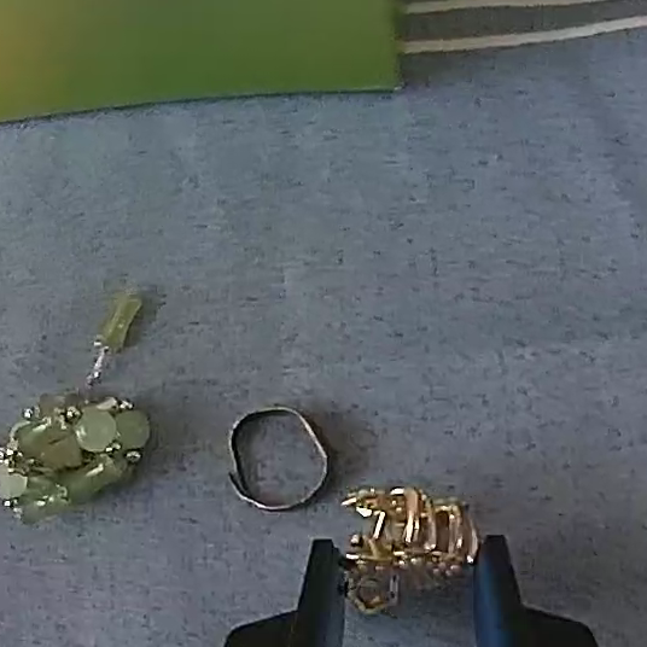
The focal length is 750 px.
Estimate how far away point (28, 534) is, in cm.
13.9
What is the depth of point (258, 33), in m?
0.142
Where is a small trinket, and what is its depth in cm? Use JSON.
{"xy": [420, 538], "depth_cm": 11.8}
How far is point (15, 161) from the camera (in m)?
0.166
